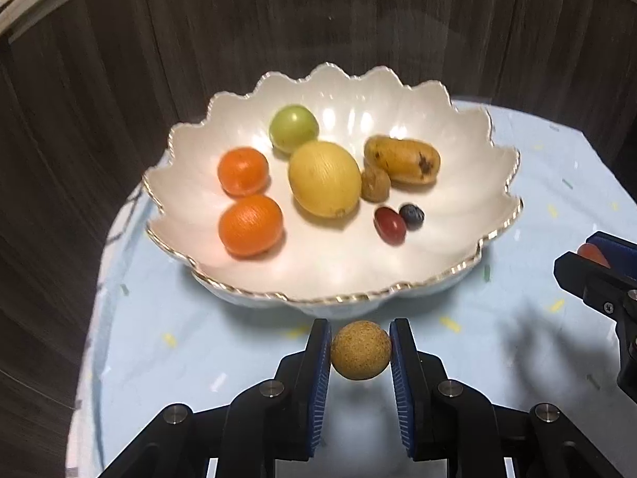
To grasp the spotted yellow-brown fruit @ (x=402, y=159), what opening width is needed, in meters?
0.039 m
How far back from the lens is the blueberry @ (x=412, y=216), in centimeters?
24.1 cm
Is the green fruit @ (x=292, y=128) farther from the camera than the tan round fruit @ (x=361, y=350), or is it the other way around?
The green fruit
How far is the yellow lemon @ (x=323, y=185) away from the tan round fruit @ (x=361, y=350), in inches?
5.6 in
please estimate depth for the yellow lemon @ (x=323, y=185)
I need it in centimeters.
22.1 cm
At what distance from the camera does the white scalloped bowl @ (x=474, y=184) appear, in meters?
0.249 m
